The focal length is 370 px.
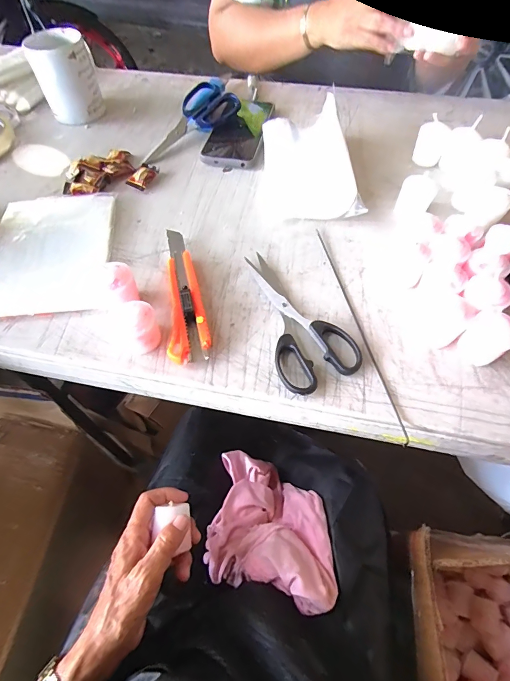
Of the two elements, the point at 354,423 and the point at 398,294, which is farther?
the point at 398,294

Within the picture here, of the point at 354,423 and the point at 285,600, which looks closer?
the point at 354,423

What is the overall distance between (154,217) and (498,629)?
0.769 meters

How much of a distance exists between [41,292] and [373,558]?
0.460 metres

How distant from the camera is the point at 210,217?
1.503 ft

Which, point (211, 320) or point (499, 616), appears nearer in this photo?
point (211, 320)

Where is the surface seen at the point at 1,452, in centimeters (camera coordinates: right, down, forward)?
(-36.7, 16.3, 53.4)

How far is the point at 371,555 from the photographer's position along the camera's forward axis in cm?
40.5

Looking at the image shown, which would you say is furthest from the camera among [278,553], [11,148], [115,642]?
[11,148]

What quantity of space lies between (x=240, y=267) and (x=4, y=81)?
0.537 meters

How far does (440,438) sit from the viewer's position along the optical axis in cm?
32.4

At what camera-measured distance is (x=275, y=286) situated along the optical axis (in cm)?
39.2

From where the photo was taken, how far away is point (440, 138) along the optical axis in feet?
1.586

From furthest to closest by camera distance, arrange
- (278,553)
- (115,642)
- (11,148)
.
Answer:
1. (11,148)
2. (278,553)
3. (115,642)

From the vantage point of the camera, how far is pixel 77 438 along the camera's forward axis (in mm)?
567

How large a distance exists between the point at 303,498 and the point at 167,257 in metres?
0.323

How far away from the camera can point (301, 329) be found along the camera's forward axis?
0.364 metres

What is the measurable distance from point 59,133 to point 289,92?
37.3 cm

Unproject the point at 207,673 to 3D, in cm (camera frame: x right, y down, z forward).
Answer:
(-3.9, 27.4, 30.3)

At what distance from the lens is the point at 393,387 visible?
0.336 metres

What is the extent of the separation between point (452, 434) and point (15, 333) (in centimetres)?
42.8

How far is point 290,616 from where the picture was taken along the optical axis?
36.7 cm

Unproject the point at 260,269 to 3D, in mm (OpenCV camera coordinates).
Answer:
(6, -78, 405)
